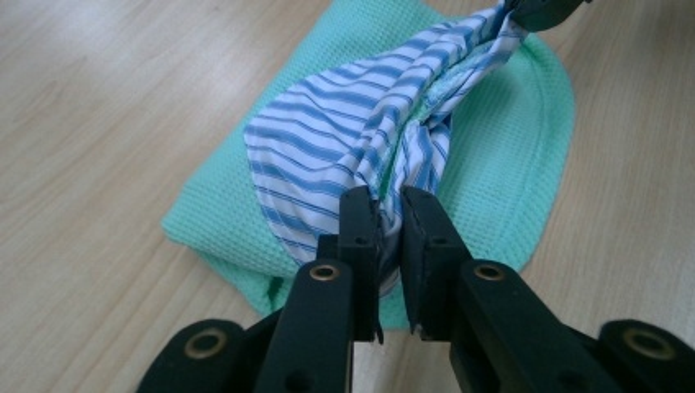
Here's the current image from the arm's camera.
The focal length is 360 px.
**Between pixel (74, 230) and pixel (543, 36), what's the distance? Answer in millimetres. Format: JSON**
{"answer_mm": 264}

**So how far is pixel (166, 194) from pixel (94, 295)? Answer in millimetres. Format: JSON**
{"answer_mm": 54}

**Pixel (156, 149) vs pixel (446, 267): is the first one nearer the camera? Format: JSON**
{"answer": false}

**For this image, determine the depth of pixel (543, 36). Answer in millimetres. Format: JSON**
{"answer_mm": 192}

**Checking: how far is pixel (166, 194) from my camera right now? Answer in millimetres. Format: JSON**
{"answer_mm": 176}

